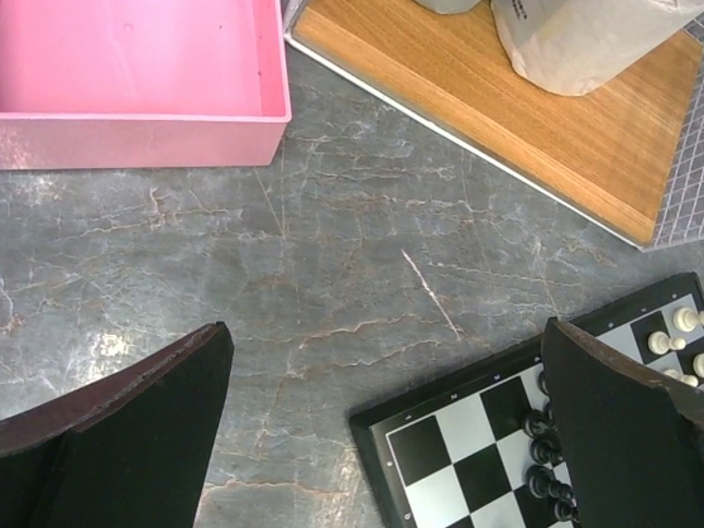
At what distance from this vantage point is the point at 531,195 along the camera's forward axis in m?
0.38

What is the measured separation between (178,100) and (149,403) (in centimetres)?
25.8

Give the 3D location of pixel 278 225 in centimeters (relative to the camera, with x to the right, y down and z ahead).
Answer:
(-4.3, -2.3, 32.8)

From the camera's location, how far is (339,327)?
0.33 meters

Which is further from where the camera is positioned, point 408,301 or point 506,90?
point 506,90

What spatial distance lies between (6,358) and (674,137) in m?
0.47

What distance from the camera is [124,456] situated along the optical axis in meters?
0.09

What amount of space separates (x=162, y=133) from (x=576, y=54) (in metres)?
0.25

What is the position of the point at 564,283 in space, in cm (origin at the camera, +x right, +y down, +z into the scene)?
(15.1, 1.4, 37.7)

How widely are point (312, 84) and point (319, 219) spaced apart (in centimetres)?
8.7

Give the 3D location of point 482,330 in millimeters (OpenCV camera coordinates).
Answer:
(86, 44, 354)

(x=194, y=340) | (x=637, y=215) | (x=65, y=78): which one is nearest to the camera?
(x=194, y=340)

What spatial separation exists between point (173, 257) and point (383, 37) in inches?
7.51

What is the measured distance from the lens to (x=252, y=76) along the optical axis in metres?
0.33

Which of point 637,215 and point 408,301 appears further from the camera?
point 637,215

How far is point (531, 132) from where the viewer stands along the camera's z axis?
0.37 meters

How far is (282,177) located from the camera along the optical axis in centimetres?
33.3

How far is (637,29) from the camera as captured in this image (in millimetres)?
297

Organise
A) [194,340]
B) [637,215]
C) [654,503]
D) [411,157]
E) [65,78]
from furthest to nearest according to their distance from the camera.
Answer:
[637,215]
[411,157]
[65,78]
[194,340]
[654,503]

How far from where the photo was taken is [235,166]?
12.85 inches

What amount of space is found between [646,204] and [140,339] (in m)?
0.35

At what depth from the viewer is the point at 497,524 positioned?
320 millimetres
